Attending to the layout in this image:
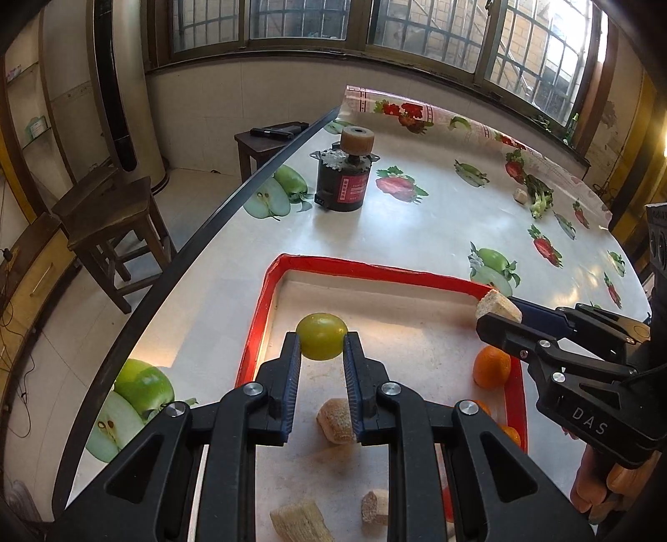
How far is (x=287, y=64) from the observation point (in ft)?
3.20

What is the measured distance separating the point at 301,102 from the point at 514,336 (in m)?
1.40

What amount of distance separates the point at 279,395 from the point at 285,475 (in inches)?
3.82

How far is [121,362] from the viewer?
13.3cm

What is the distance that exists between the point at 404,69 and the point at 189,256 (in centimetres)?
124.0

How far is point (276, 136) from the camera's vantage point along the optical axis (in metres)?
1.01

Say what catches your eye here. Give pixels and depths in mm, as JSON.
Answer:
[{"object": "green fruit", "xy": [321, 336], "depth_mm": 126}]

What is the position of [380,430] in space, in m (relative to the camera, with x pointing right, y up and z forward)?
(0.019, -0.048, 0.067)

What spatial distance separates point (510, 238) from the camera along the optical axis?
0.956ft

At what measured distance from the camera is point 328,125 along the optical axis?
412 millimetres

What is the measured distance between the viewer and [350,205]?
27.9 centimetres

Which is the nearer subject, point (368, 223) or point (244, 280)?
point (244, 280)

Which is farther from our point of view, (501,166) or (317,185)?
(501,166)

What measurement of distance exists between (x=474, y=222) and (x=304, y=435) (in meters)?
0.32

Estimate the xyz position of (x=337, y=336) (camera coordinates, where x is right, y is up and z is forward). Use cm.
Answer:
(0.9, -3.2, 12.8)

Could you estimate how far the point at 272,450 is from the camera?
0.13 meters

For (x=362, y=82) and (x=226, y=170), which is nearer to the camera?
(x=362, y=82)

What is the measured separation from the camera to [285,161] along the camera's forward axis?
0.953ft
